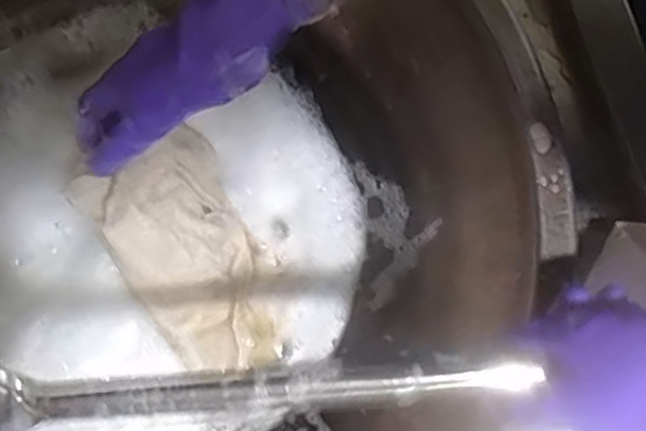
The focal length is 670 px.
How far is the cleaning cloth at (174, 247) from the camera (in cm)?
64.0
